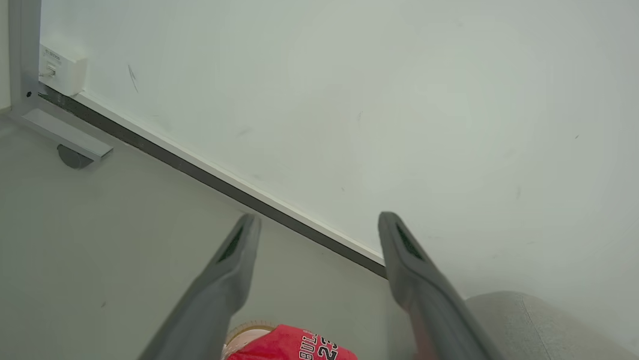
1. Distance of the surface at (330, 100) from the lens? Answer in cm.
About 63.7 cm
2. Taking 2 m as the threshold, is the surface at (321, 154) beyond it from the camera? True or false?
False
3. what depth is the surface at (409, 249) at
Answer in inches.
About 3.4 in
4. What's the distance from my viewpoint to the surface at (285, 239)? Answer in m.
About 0.795 m
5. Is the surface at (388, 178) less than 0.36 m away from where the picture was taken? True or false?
False
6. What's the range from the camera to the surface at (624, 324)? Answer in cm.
About 91.8 cm
